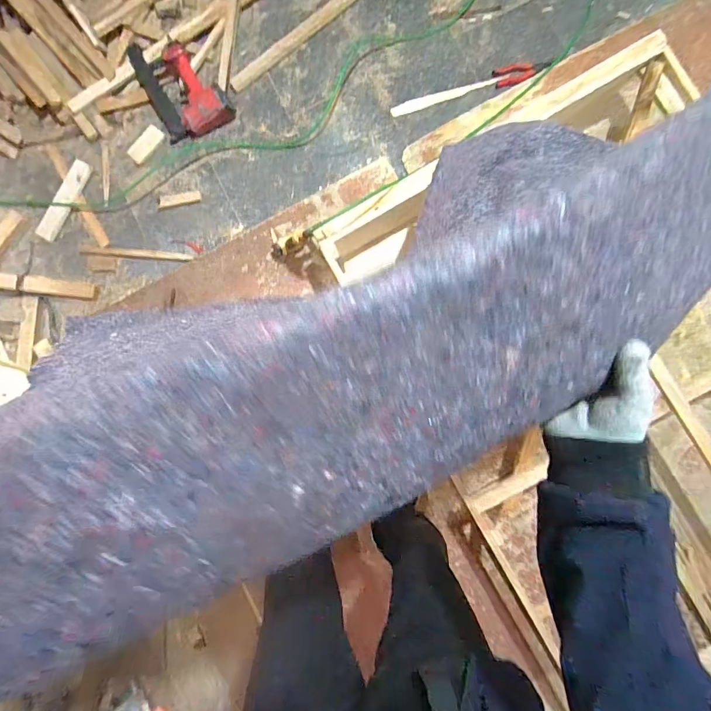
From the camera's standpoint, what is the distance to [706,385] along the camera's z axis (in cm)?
116.8

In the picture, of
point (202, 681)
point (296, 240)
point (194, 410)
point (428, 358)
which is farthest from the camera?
point (202, 681)

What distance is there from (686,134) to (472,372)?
343 millimetres

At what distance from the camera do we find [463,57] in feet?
4.582

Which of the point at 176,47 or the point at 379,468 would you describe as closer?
the point at 379,468

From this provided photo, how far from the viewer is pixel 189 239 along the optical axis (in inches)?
52.69

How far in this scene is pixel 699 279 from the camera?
1.243 feet

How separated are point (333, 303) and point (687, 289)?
342mm

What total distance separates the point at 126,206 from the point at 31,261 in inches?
14.71

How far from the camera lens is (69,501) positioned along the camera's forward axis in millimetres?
236

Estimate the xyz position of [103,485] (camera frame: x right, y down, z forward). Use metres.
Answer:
(-0.152, 0.078, 0.238)

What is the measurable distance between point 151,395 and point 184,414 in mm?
22

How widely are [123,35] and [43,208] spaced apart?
2.191 ft

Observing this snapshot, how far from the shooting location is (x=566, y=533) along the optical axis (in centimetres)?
34.9

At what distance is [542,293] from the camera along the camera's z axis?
27.7 centimetres

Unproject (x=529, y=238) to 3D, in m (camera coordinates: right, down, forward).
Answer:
(0.117, -0.079, 0.267)

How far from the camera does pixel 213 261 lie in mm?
1316

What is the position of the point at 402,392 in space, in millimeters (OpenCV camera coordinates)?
(32, 24, 265)

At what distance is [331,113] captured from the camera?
137.2 centimetres

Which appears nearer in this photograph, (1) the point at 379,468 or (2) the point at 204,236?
(1) the point at 379,468

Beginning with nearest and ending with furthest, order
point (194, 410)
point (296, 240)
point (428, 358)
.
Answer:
point (194, 410) < point (428, 358) < point (296, 240)

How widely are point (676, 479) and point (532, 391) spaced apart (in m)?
1.296

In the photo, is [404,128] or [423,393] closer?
[423,393]
